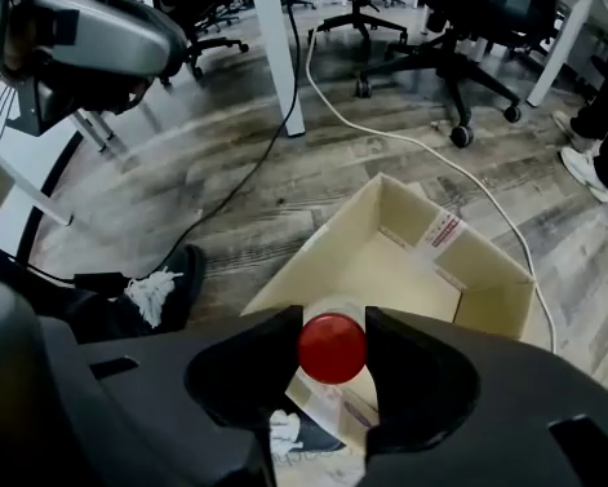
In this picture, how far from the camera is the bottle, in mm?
93

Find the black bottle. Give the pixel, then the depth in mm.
black bottle not visible

